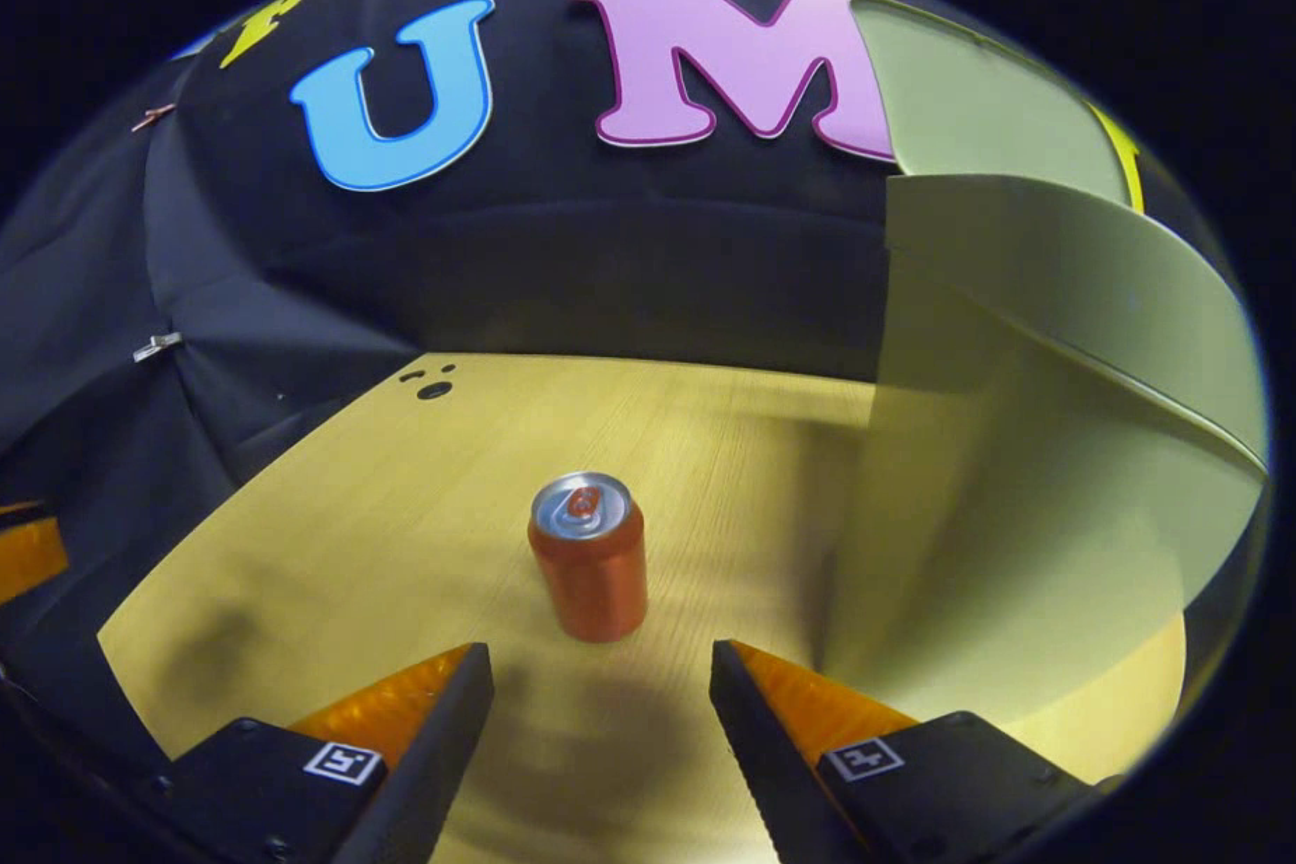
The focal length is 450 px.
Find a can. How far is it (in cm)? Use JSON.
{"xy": [588, 558], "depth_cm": 22.7}
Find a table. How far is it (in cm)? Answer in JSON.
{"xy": [375, 507], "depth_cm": 42.5}
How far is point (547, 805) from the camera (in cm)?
18.8
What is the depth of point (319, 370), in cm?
71.2
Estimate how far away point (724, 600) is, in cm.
29.9
